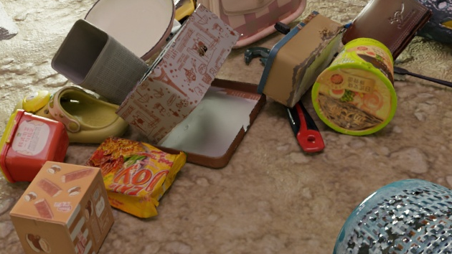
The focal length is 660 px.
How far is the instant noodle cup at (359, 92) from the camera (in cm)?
93.3
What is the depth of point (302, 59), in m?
0.949
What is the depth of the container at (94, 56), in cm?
103.0
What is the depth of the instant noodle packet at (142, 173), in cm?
88.1
